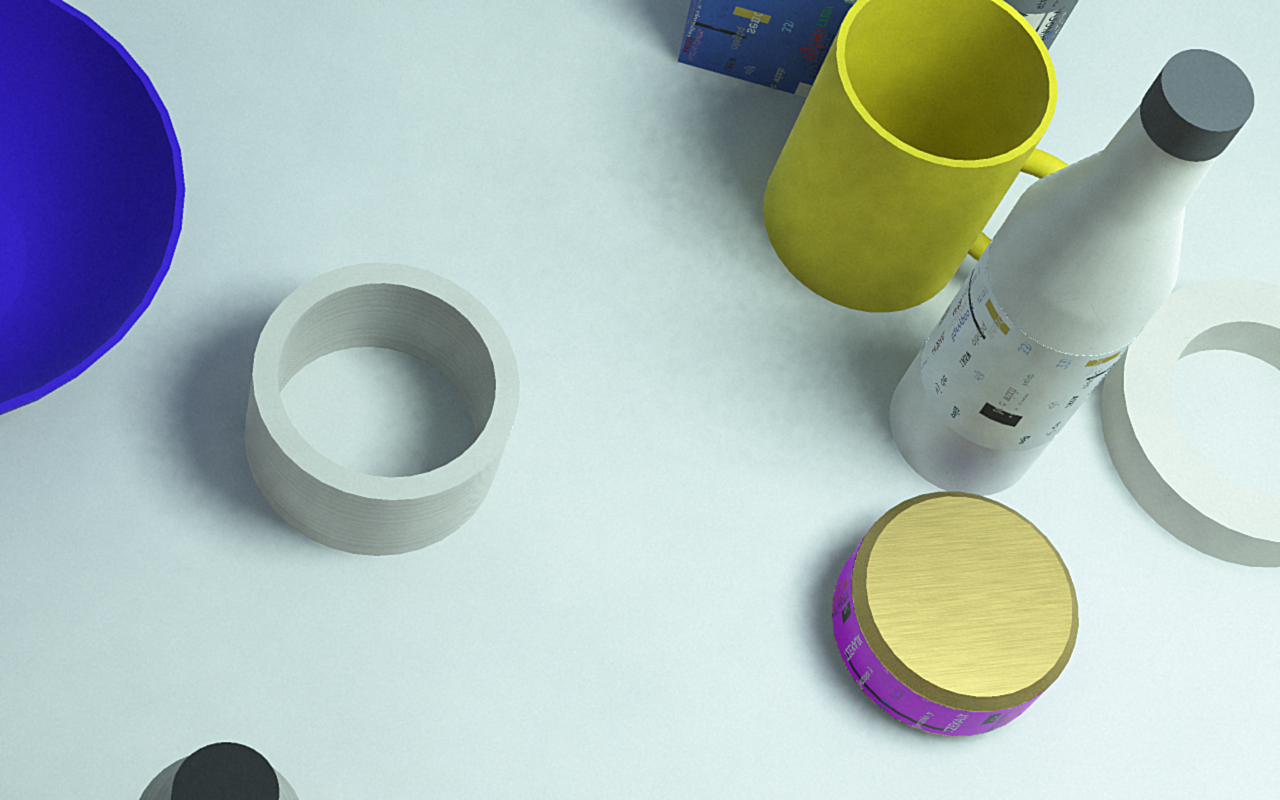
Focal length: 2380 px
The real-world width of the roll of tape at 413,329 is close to 9.1 centimetres.
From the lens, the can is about 84.6 centimetres away.
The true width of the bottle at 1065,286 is 5.8 centimetres.
